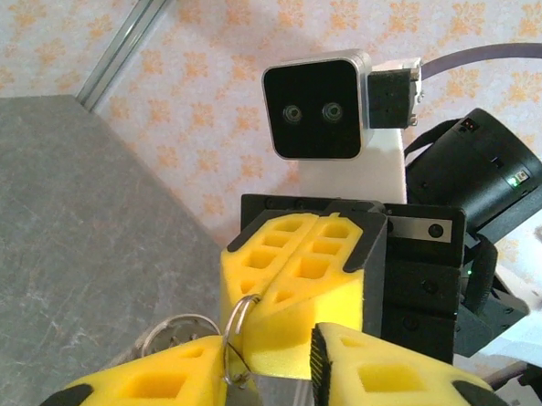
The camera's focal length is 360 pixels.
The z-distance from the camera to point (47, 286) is 431 mm.
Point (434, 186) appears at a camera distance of 210 mm.
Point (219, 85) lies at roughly 690 mm from the camera.
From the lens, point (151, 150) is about 768 mm away.
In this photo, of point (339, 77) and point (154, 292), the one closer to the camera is point (339, 77).
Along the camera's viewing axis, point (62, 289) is 442 mm out.
